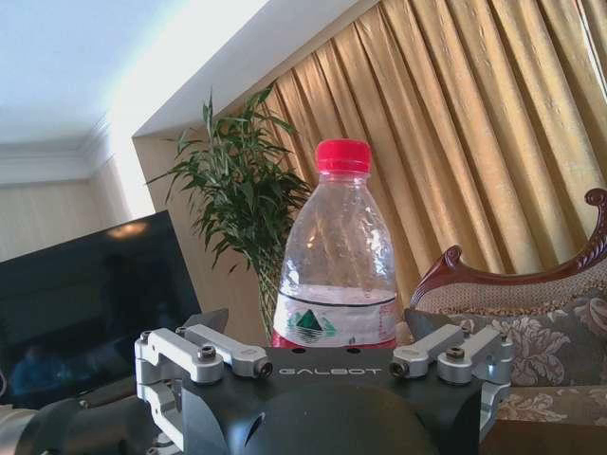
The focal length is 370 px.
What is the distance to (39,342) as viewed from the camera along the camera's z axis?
6.887ft

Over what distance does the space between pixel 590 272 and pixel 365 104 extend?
155.3 cm

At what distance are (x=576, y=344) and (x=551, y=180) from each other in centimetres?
97.4

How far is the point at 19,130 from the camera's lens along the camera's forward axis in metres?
2.613

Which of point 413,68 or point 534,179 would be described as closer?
point 534,179

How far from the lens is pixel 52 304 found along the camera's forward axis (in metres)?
2.183

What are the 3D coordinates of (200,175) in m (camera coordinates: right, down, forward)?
(-0.584, -0.319, 2.184)

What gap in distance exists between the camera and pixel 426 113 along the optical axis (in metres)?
2.172

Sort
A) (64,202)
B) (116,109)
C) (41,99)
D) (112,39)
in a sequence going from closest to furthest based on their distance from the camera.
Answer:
(112,39) → (41,99) → (116,109) → (64,202)

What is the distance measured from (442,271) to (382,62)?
134.6cm

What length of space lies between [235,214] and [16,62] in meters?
1.427

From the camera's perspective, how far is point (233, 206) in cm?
210.8

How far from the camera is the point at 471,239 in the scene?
7.030 ft

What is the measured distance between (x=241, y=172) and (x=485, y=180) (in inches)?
53.69

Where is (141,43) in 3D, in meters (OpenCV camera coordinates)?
(-0.923, -1.094, 2.149)

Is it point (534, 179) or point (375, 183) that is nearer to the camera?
point (534, 179)

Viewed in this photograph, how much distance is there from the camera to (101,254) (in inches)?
90.93

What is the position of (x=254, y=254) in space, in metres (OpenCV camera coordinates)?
(-0.267, 0.146, 2.199)

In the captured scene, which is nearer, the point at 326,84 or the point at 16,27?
the point at 16,27

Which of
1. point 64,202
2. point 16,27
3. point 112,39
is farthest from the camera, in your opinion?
point 64,202

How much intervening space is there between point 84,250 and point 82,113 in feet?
3.544

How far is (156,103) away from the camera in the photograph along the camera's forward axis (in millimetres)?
2408

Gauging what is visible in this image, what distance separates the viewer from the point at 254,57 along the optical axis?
87.17 inches
